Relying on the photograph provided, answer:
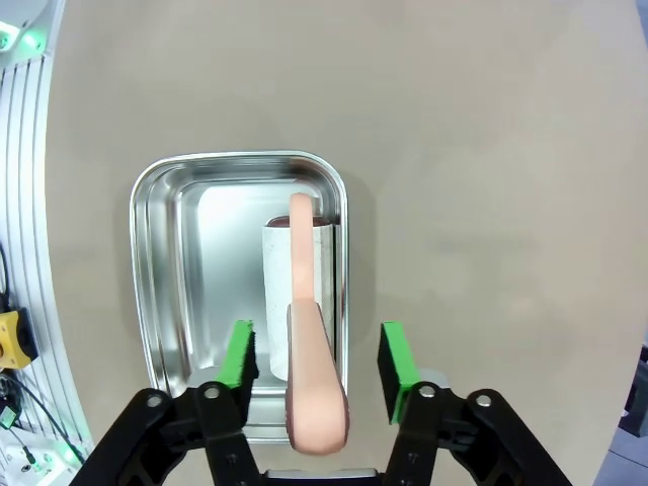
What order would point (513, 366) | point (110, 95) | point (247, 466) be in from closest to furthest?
point (247, 466) → point (110, 95) → point (513, 366)

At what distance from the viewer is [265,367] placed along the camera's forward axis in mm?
269

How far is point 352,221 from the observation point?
258 mm

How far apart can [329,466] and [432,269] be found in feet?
0.638

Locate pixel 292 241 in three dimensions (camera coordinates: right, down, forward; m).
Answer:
(-0.017, -0.004, 0.190)

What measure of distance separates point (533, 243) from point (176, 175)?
0.893 feet

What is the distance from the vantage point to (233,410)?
91mm

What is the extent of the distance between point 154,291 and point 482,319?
245 mm

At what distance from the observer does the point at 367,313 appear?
268 mm

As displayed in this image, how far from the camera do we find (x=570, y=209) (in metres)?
0.265

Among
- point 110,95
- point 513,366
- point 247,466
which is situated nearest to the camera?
point 247,466

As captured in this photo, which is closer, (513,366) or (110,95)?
(110,95)

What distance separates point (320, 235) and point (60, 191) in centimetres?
22.1

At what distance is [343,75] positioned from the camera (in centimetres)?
24.3

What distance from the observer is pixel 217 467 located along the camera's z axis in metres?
0.072

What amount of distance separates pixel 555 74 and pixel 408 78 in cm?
13.9

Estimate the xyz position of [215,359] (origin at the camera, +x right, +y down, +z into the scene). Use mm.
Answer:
(-86, 85, 268)

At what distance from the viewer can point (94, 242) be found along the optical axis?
0.251m

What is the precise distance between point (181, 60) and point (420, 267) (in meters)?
0.238

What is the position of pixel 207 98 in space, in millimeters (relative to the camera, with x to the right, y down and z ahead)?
(-86, -109, 240)

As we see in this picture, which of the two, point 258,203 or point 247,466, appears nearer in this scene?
point 247,466

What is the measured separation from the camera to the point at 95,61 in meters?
0.230

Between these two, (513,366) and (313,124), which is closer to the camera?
(313,124)
